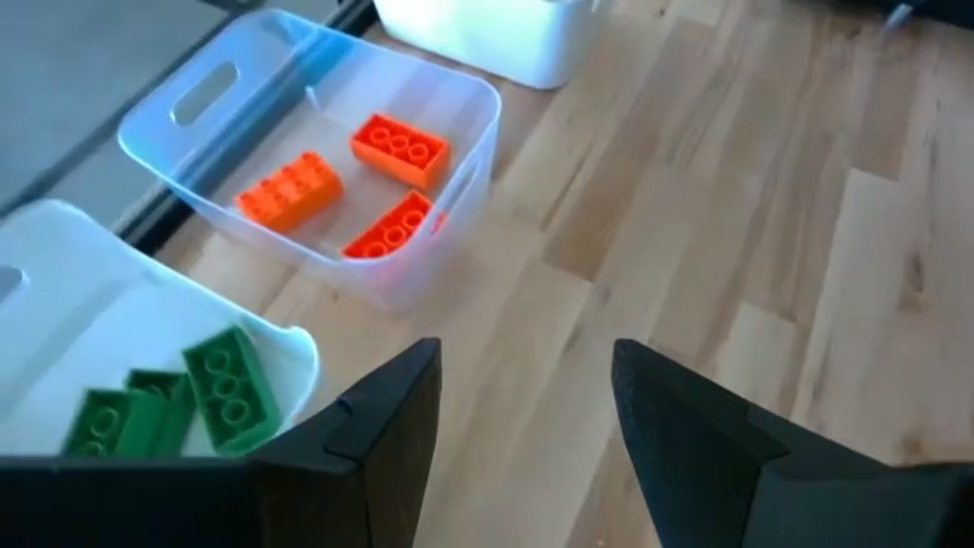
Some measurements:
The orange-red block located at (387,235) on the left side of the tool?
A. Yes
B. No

A. Yes

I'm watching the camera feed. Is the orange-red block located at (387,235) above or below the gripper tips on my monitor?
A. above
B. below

A. above

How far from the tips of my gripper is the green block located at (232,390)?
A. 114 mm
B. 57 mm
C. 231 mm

C. 231 mm

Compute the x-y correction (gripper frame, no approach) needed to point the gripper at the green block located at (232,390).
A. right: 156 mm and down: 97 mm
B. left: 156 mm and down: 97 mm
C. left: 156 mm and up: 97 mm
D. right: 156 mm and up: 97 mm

B. left: 156 mm and down: 97 mm

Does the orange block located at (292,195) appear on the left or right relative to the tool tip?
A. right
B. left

B. left

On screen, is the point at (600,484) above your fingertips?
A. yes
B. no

B. no

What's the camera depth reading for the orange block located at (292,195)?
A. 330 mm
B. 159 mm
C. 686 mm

A. 330 mm

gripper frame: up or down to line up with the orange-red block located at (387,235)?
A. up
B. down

B. down

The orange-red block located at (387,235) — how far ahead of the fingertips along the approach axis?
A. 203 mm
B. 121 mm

A. 203 mm

